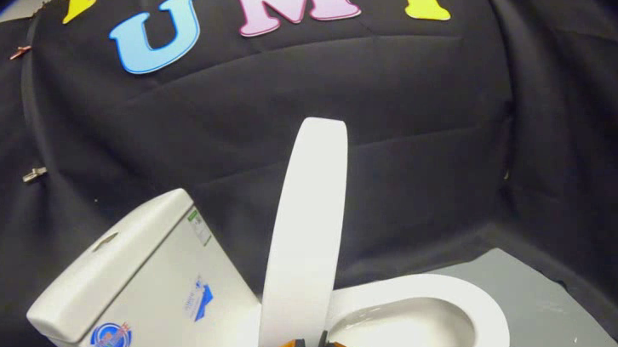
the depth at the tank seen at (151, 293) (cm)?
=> 30.5 cm or so.
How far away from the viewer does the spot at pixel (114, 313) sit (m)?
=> I'd say 0.224 m.
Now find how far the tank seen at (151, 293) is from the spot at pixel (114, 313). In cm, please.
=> Best guess: 8.2 cm.
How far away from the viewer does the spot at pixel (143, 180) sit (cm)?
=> 84.7 cm, roughly.
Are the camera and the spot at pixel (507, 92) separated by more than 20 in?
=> yes
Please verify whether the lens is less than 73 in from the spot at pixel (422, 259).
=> yes
